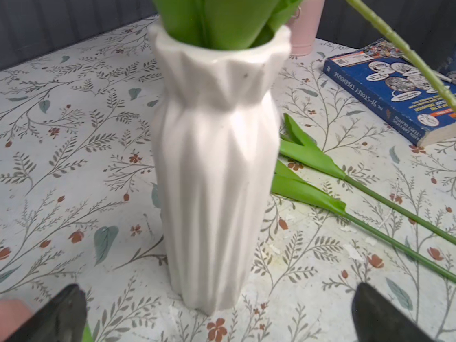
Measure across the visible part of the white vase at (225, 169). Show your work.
Actual span: about 5.2 cm
Edge pixels: (155, 167), (273, 171)
Span in pixels = sqrt((273 - 155)^2 + (171 - 167)^2) = 118 px
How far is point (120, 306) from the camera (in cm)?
19.8
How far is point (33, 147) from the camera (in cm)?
30.9
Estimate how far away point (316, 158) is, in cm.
30.2
